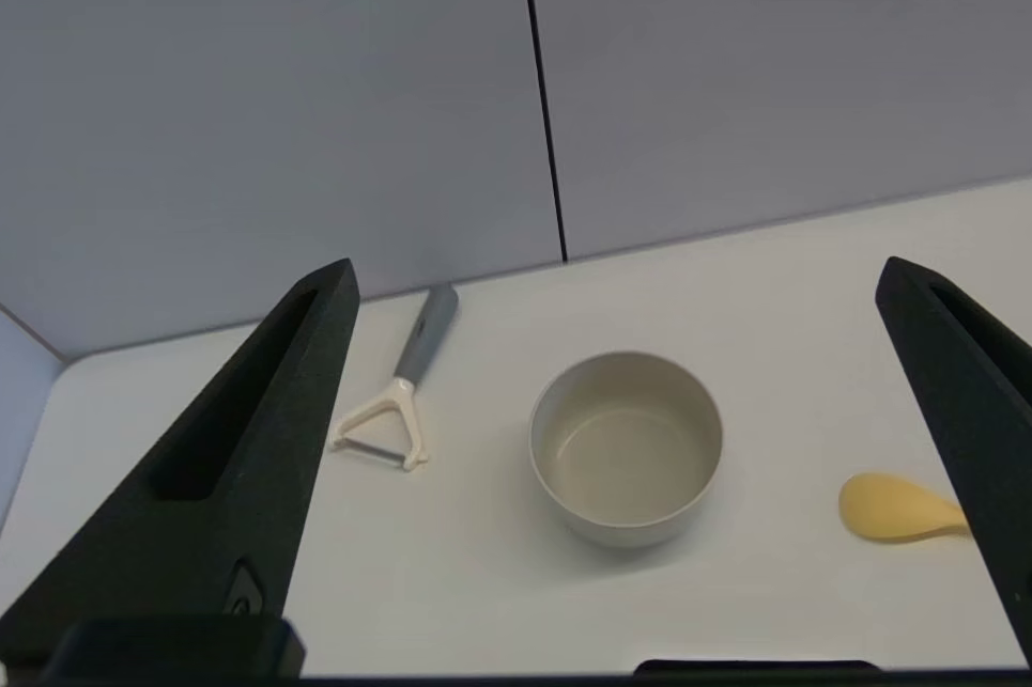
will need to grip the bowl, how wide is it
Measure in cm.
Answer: Approximately 11.5 centimetres
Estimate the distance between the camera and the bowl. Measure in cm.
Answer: Approximately 45.2 centimetres
